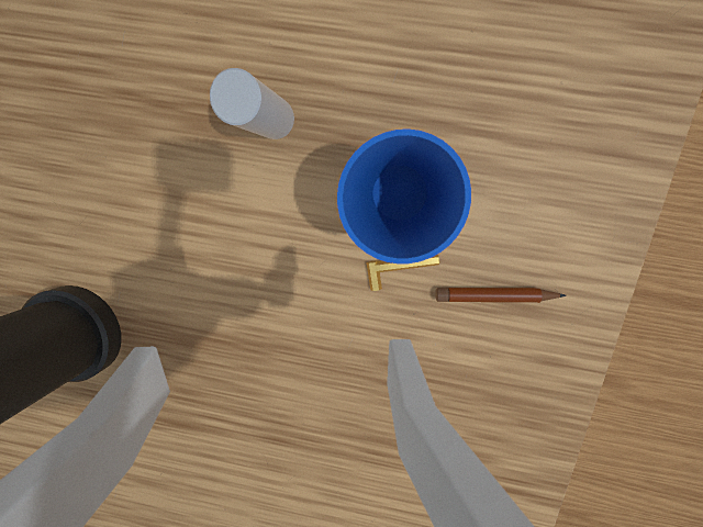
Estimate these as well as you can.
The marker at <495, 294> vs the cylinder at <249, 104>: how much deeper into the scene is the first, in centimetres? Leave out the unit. 7.5
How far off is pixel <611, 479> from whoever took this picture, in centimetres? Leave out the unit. 107.5
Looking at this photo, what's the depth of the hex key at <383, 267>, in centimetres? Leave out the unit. 30.7
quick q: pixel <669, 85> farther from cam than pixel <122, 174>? No
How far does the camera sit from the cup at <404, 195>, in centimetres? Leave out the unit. 29.8
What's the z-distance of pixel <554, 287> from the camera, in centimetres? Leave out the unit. 30.4
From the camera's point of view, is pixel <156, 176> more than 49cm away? No
